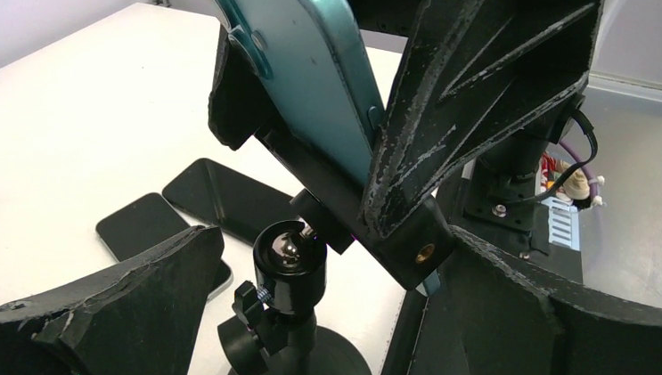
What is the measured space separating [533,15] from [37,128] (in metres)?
0.600

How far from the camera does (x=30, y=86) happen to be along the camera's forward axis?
57.7 cm

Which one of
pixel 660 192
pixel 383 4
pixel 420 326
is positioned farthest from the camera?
pixel 660 192

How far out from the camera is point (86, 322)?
0.073 meters

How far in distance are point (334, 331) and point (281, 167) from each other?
213mm

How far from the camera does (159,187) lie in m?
0.437

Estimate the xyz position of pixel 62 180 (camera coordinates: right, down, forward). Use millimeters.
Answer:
(-309, -8, 441)

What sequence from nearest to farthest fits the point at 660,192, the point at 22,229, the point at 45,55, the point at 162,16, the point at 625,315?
1. the point at 625,315
2. the point at 22,229
3. the point at 660,192
4. the point at 45,55
5. the point at 162,16

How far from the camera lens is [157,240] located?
37.9cm

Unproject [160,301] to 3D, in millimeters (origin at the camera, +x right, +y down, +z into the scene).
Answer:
(-46, 31, 104)

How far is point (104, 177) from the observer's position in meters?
0.445

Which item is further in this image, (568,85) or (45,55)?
(45,55)

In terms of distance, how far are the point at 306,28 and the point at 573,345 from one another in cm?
8.4

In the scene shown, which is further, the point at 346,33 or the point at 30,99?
the point at 30,99

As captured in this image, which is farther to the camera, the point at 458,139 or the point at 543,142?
the point at 543,142

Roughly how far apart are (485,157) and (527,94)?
0.357 metres

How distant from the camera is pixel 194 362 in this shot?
30.5 centimetres

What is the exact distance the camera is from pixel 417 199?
114 mm

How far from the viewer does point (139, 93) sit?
0.570 metres

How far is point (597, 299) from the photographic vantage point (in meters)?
0.078

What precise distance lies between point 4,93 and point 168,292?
0.651 m

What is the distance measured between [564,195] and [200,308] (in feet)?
1.425

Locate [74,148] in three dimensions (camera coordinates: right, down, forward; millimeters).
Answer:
(-321, -49, 480)
